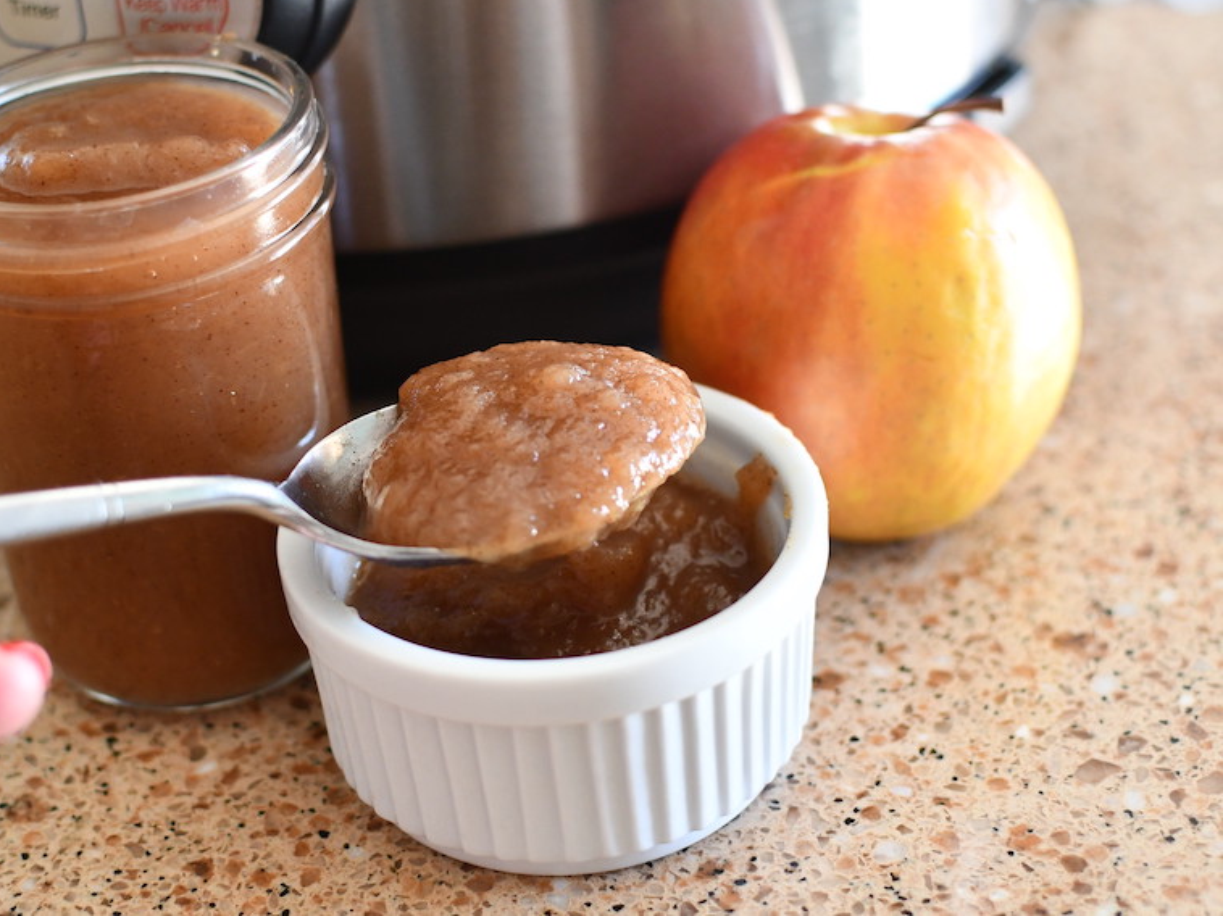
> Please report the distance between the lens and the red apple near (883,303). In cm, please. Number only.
45.2
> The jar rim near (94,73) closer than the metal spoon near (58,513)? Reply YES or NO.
NO
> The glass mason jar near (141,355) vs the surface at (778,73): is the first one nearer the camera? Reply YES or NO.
YES
